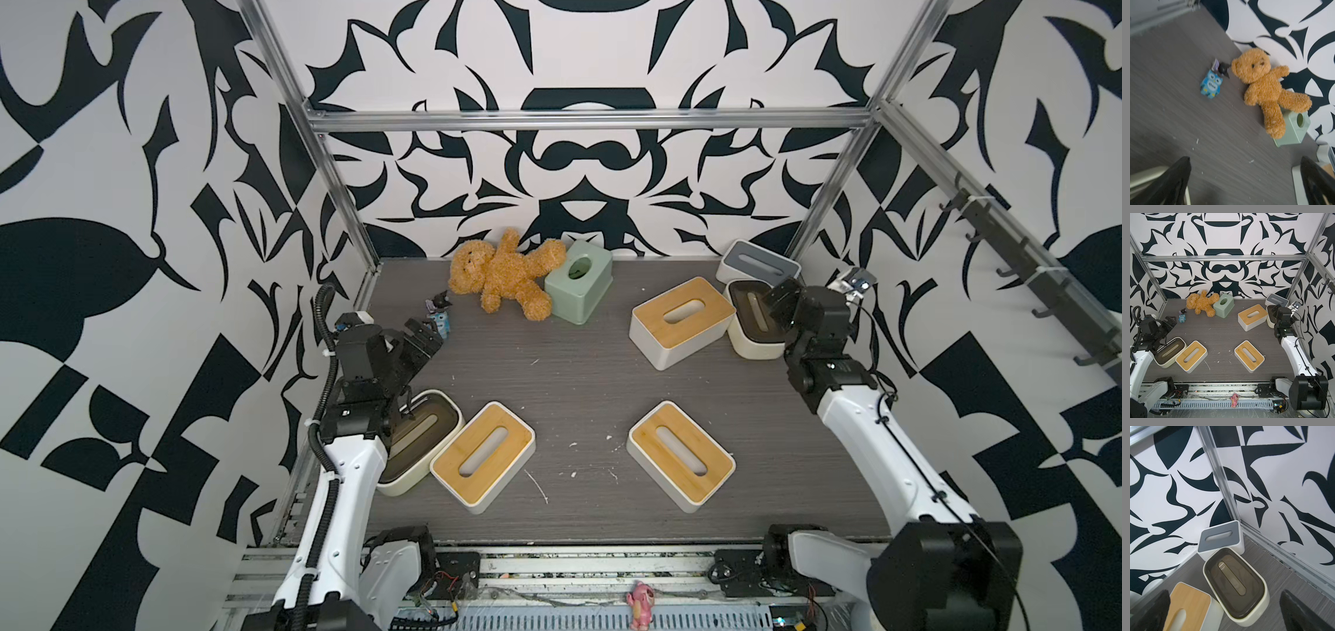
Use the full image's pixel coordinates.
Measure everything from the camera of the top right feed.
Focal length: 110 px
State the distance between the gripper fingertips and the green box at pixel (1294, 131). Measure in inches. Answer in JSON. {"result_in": 14.3}
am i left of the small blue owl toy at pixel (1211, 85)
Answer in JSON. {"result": false}
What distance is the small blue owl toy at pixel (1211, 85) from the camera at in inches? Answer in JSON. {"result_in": 12.7}
